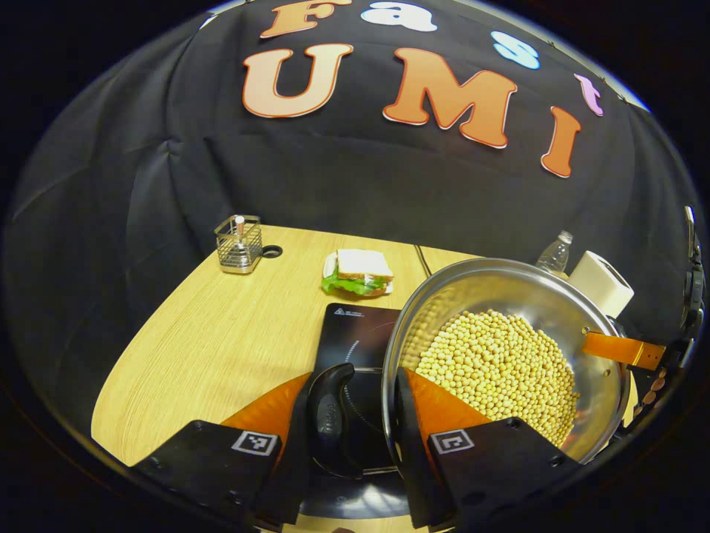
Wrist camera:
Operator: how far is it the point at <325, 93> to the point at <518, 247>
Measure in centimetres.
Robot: 78.4 centimetres
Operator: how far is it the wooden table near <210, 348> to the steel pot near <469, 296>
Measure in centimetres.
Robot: 35.6 centimetres
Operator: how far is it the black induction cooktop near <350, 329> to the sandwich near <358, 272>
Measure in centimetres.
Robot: 15.5 centimetres
